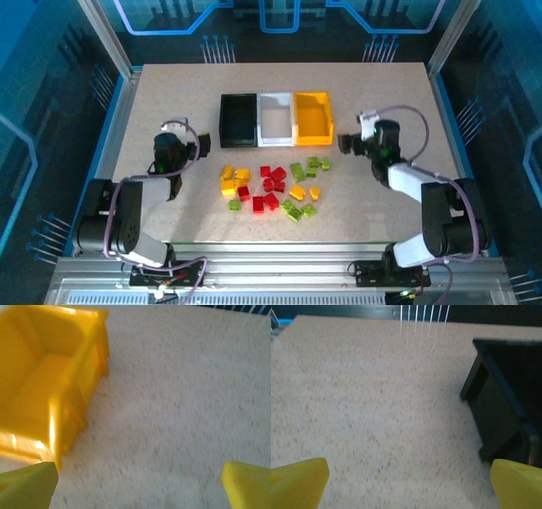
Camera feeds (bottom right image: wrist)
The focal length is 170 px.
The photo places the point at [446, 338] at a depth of 0.361m.
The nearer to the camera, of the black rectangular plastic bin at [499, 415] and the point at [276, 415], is the black rectangular plastic bin at [499, 415].
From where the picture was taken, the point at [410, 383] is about 0.263m away.
